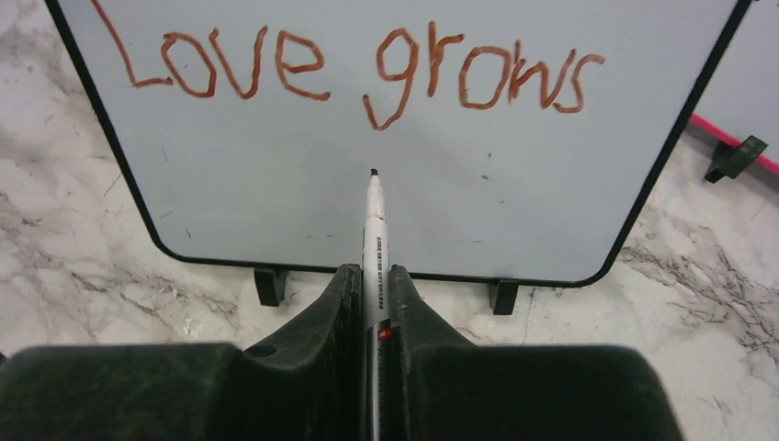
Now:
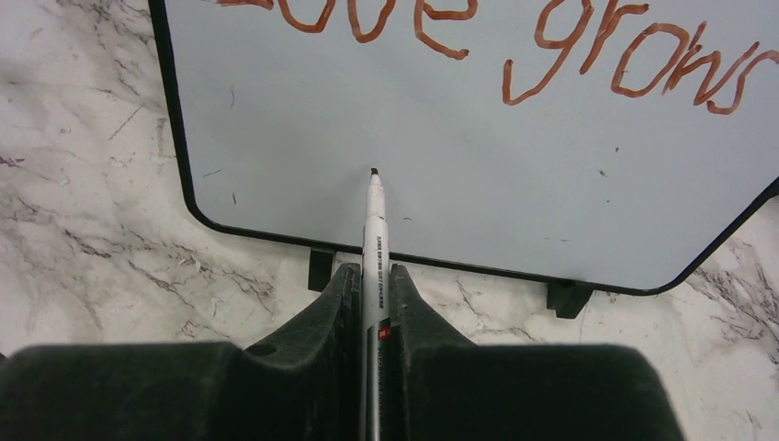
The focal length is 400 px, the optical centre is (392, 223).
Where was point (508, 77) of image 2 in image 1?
[370, 108]
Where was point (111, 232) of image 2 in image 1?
[106, 271]
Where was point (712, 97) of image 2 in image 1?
[556, 100]
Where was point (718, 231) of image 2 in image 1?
[621, 219]
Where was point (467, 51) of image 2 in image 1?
[328, 93]
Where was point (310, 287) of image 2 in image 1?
[266, 303]
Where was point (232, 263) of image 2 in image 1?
[203, 288]
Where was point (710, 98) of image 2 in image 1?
[554, 101]
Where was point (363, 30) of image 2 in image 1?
[243, 90]
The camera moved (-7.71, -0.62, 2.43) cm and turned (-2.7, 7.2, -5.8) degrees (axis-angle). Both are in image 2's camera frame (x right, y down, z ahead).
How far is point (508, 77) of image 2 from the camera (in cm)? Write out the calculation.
Match in image 1: (370, 108)
Lens distortion: small
With the camera's turn undone = (370, 108) rotated by (2.7, -7.2, 5.8) degrees = (331, 81)
Parallax in x = 331 - 508 = -177 px
Pixels from centre = 331 - 392 = -61 px
Depth = (focal length × move right - pixels from centre × move ahead) / parallax = (400 × (-7.71) - (-61) × 2.43) / (-177) = (-3084 - (-148.23)) / (-177) = -2935.77 / (-177) = 16.6 cm
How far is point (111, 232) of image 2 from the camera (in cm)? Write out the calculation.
Match in image 1: (106, 271)
Lens distortion: small
With the camera's turn undone = (106, 271) rotated by (2.7, -7.2, 5.8) degrees = (20, 221)
Parallax in x = 20 - 111 = -91 px
Pixels from centre = 20 - 392 = -372 px
Depth = (focal length × move right - pixels from centre × move ahead) / parallax = (400 × (-7.71) - (-372) × 2.43) / (-91) = (-3084 - (-903.96)) / (-91) = -2180.04 / (-91) = 24.0 cm
